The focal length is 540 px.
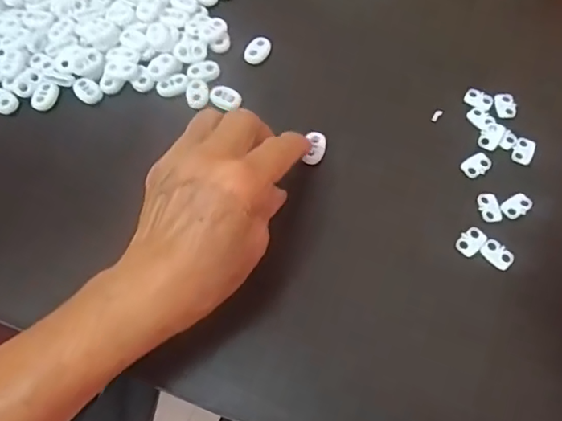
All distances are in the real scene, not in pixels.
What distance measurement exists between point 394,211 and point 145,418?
673 millimetres

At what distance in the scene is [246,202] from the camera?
0.261 meters

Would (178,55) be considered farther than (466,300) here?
No

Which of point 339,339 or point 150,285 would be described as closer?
point 150,285

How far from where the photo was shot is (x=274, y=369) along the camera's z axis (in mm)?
601

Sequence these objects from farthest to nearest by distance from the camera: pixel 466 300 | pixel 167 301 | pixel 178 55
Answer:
pixel 466 300 → pixel 178 55 → pixel 167 301

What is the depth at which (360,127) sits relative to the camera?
568mm

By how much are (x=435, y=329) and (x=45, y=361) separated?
0.438m

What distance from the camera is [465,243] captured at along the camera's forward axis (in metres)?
0.315

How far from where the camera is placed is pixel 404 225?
0.591 m

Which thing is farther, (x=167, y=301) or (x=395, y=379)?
(x=395, y=379)

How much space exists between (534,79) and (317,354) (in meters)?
0.364

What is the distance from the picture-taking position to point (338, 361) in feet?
1.994

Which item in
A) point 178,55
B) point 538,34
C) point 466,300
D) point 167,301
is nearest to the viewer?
point 167,301

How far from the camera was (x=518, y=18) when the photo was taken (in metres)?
0.457

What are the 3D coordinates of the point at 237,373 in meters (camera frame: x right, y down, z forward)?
(-0.045, 0.174, 0.590)

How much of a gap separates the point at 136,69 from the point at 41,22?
8.4 cm

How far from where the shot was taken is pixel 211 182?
0.854 ft

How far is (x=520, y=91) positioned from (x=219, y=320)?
1.246 feet

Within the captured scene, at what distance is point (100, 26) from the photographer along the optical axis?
1.279 feet

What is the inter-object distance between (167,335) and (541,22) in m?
0.401

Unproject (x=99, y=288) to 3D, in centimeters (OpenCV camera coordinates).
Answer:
(-8.6, 3.7, 26.8)

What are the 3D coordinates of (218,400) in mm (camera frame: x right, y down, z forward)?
(-64, 199, 582)
